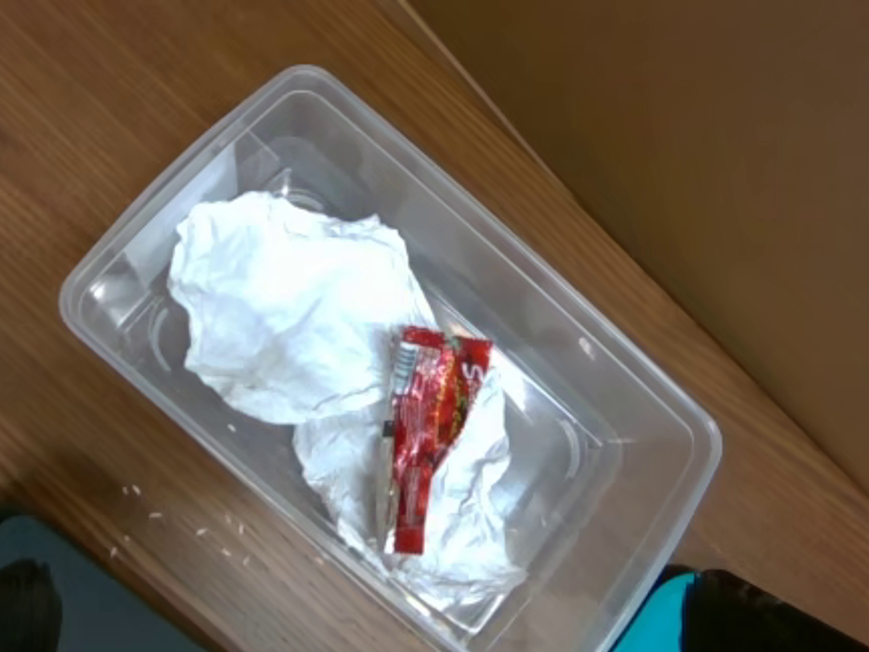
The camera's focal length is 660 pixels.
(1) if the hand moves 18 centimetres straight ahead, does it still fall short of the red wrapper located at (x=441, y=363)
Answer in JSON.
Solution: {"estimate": true}
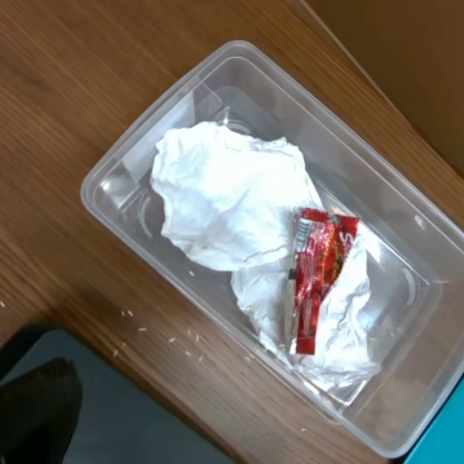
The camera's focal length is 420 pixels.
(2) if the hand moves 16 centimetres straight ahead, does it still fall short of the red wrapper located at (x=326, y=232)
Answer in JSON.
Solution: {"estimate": true}
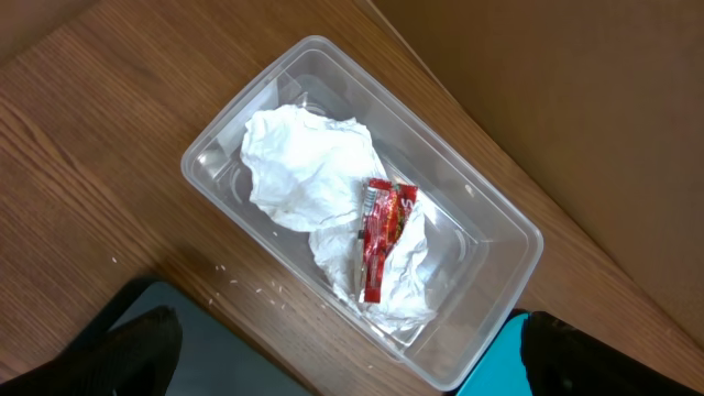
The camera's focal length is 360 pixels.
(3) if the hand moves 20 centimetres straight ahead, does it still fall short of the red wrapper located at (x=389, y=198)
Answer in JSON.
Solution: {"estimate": true}
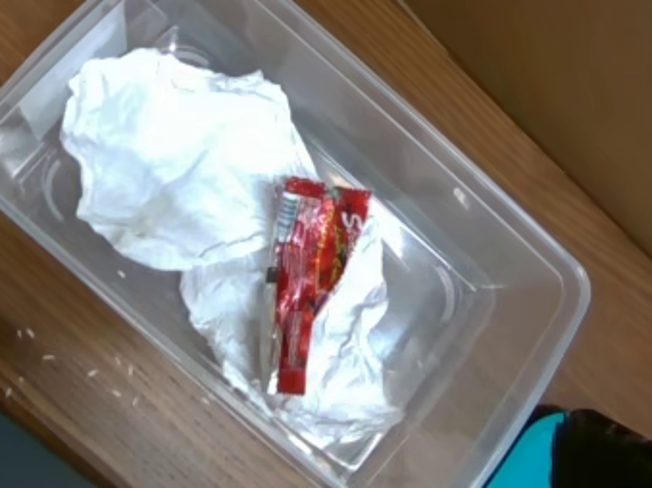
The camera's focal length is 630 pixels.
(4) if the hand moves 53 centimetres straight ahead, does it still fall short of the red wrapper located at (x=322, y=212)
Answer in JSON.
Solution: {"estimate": false}
